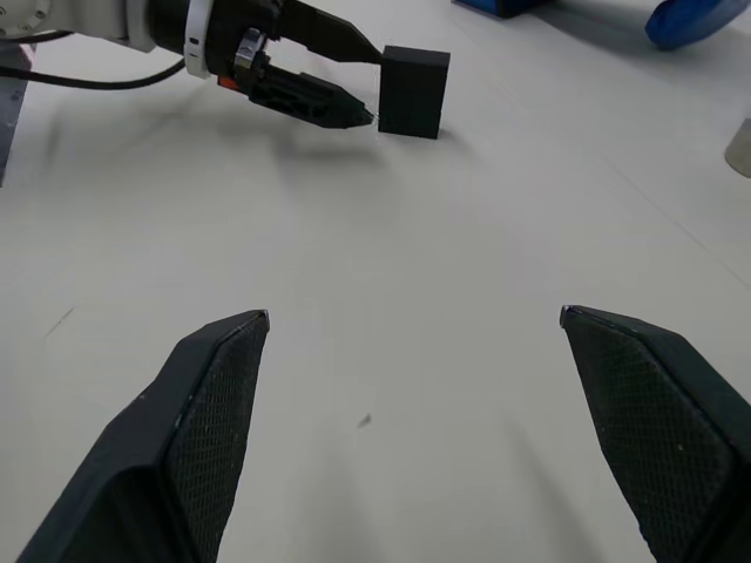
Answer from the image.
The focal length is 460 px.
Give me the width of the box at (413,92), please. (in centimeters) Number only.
4.2
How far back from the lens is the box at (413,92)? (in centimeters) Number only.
31.2
